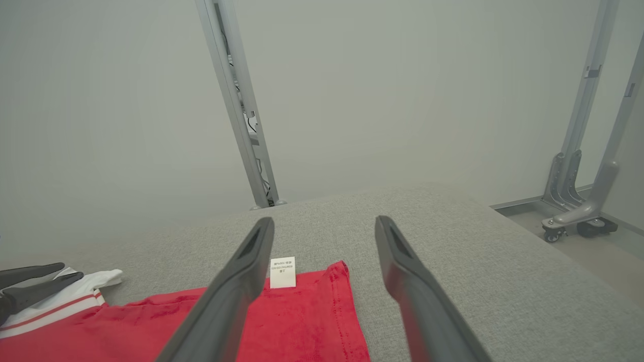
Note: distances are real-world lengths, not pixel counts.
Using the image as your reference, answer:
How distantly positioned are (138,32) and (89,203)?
1.500 feet

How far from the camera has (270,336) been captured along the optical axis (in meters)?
0.195

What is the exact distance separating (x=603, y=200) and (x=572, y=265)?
757 millimetres

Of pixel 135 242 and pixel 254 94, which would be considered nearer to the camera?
pixel 135 242

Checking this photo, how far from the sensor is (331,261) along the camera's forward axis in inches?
10.86

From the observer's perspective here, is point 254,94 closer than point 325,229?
No

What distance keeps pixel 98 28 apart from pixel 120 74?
94 mm

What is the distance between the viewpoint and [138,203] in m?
0.681

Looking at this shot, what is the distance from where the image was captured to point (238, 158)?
0.689 meters

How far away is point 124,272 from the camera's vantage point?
0.302m

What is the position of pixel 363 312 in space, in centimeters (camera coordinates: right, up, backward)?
(3.6, -11.5, -21.1)

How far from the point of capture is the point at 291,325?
20.2 centimetres

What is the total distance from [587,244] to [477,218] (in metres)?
0.723

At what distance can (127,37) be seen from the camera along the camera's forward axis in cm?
55.3

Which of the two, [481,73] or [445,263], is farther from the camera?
[481,73]

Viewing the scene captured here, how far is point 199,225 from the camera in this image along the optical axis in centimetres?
42.0

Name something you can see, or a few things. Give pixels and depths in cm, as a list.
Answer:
- metal post (240, 115): 65.6 cm
- hem (349, 329): 18.2 cm

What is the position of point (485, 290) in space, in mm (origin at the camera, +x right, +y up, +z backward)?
(153, -102, -225)
